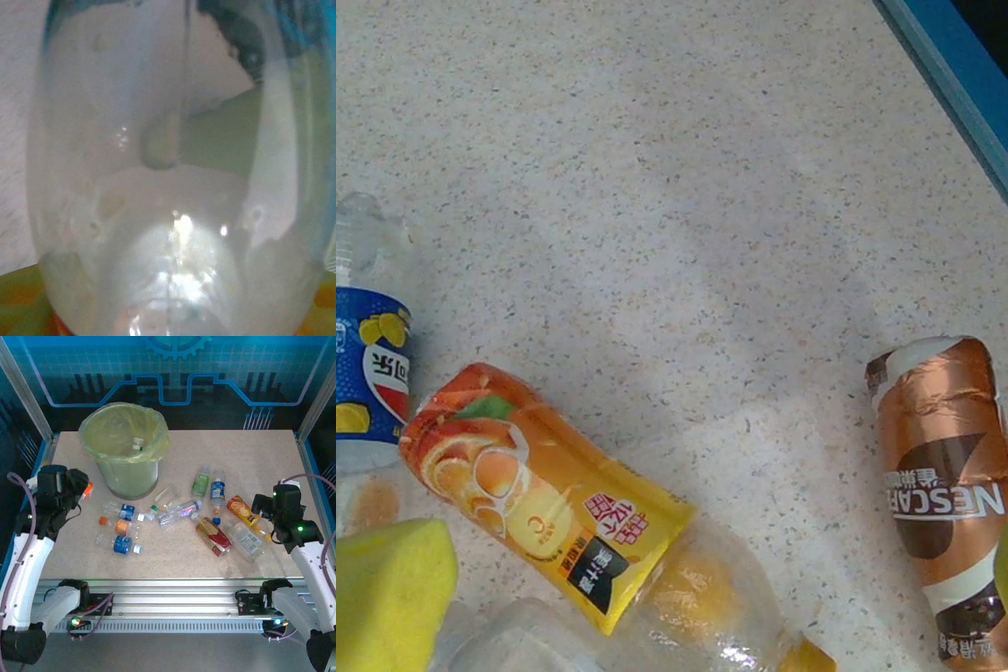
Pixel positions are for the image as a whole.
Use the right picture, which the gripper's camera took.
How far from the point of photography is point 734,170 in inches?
14.06

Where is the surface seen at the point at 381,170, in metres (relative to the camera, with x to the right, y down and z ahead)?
(-0.195, -0.112, 0.383)

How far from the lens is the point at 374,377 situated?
26.9 centimetres

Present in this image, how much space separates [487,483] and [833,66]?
1.172 ft

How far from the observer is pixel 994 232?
32.1 cm

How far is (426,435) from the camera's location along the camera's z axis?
24.0 centimetres

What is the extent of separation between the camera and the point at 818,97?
37.7cm

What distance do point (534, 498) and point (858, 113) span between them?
0.320m

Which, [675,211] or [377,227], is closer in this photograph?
[377,227]

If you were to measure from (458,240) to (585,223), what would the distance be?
79 mm

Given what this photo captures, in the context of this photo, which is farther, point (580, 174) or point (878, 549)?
point (580, 174)

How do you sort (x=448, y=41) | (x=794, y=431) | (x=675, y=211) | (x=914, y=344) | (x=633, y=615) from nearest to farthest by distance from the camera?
(x=633, y=615)
(x=914, y=344)
(x=794, y=431)
(x=675, y=211)
(x=448, y=41)

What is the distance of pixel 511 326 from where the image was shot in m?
0.325

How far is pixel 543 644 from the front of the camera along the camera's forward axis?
0.211m

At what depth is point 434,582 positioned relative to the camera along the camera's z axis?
90 millimetres

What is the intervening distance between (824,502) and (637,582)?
0.360ft

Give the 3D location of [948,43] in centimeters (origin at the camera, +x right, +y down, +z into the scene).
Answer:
(21.9, -23.2, 41.7)
